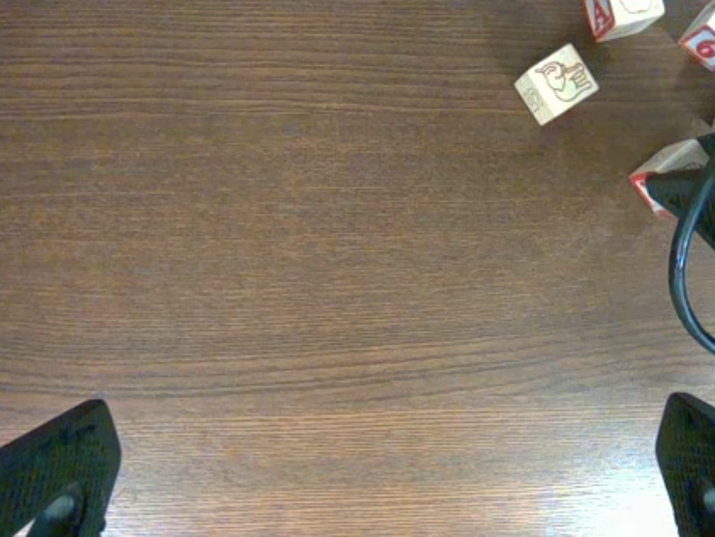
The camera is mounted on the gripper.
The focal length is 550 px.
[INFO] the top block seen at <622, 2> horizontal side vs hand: Right
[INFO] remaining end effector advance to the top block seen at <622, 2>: 26.5 centimetres
